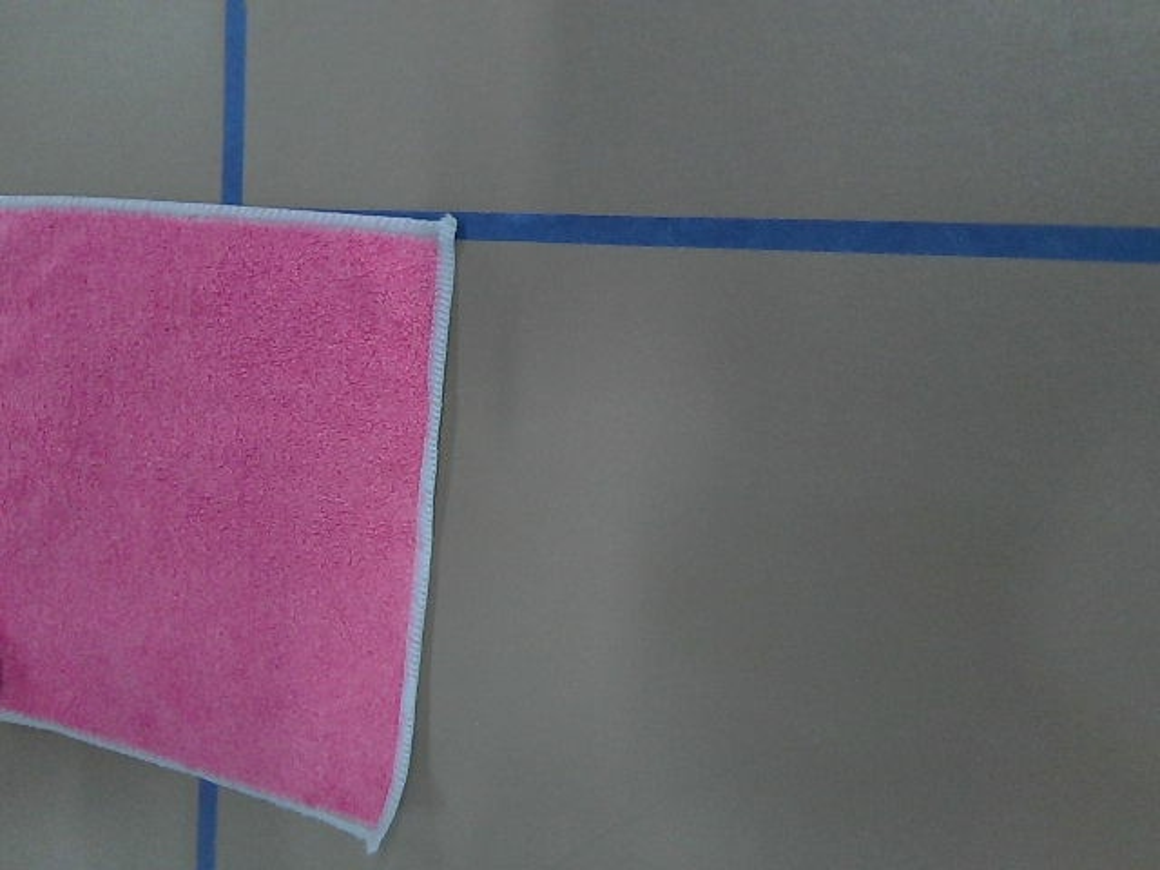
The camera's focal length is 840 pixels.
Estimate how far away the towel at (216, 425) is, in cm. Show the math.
Real size ≈ 24.1 cm
Endpoints: (197, 774), (228, 207)
Apparent size = √((228 − 197)² + (774 − 207)²) = 568 px
Depth = focal length × real size ÷ apparent size = 840 × 24.1 ÷ 568 = 35.6 cm
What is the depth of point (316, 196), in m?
0.33
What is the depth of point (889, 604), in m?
0.27
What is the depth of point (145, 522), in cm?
36.0
